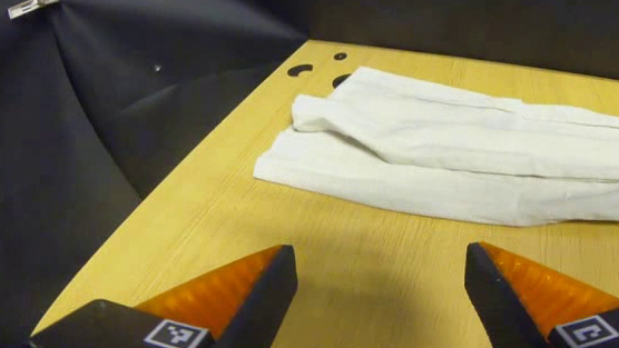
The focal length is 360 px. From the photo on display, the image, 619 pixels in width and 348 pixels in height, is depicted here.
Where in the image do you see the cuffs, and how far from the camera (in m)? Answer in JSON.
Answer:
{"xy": [306, 142], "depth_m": 0.445}

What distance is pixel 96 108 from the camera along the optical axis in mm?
663

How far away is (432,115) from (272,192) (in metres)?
0.239

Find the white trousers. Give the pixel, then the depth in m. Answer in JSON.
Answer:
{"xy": [524, 163], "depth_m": 0.358}

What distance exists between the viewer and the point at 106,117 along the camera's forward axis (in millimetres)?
682

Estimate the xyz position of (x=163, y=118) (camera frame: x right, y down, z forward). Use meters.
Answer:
(-0.322, -0.119, 0.726)

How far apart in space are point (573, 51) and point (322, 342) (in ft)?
1.891

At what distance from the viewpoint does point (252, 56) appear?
0.679 meters

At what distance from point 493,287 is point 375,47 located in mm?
577

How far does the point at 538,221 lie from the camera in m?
0.313

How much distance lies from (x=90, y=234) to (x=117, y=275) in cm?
62.9

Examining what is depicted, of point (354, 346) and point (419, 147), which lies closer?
point (354, 346)

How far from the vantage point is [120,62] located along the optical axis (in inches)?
24.68

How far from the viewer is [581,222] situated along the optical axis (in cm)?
30.0

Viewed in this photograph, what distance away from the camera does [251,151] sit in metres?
0.464

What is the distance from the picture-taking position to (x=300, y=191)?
402mm

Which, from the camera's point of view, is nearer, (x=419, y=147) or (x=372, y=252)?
(x=372, y=252)

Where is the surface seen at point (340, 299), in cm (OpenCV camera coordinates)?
(2.2, 13.0, 30.4)

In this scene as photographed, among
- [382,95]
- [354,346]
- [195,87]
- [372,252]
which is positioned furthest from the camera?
[195,87]
